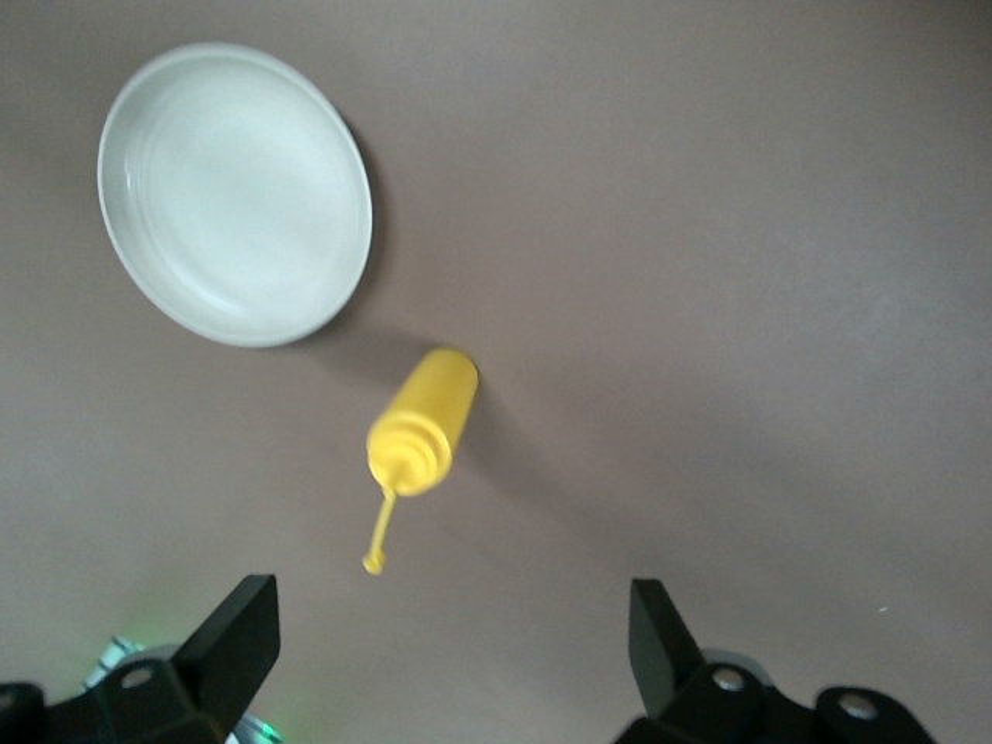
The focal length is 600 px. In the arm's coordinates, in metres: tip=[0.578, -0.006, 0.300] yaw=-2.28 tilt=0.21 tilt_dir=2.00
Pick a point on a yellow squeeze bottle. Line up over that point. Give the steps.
Yellow squeeze bottle: at (414, 434)
Spot straight below the gripper: (517, 331)
Gap right in the picture ~ -0.049 m
Gap up in the picture ~ -0.025 m
Picture right, in the arm's axes = (cos(yaw), sin(yaw)) = (cos(-2.28), sin(-2.28)) = (-0.651, -0.759)
Picture up, in the arm's axes = (-sin(yaw), cos(yaw)) = (0.759, -0.651)
Move = gap right * picture right + gap up * picture up = -0.049 * (-0.651, -0.759) + (-0.025) * (0.759, -0.651) = (0.013, 0.053) m
Goal = tip + move = (0.578, -0.006) + (0.013, 0.053) = (0.591, 0.047) m
Length of the move = sqrt(0.013**2 + 0.053**2) = 0.055 m
Already lined up (within 0.02 m)? 0.055 >= 0.02, so no
